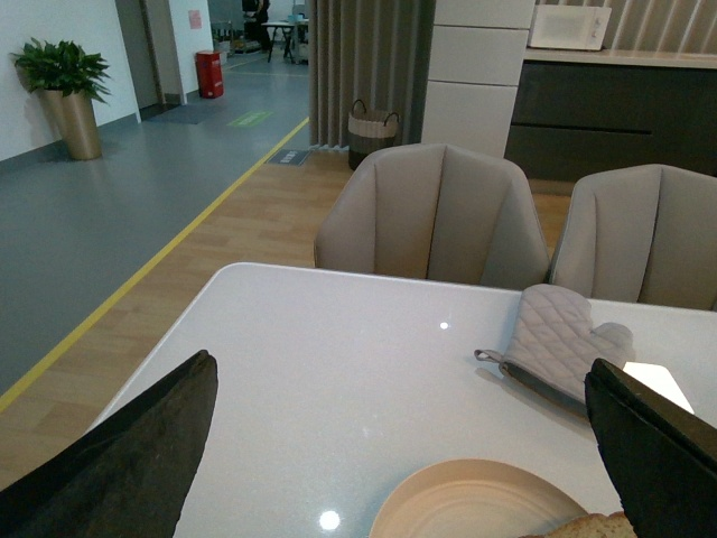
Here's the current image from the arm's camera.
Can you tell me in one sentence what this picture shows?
A gripper's two dark fingers reach over a glossy white table with a plate, some bread and an oven mitt, with padded chairs and a corridor beyond.

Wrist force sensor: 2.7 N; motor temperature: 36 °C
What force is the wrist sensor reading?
2.7 N

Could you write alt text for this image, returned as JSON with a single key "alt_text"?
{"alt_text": "White table with a beige plate, bread and a grey oven mitt, seen between two dark gripper fingers, with chairs and a hallway behind"}

between the plate seen at (472,499) and pixel (322,336) which is further from camera
pixel (322,336)

Is pixel (281,268) farther from the camera than pixel (397,465), or is it the other way around?
pixel (281,268)

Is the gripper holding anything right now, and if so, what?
Nothing that can be seen

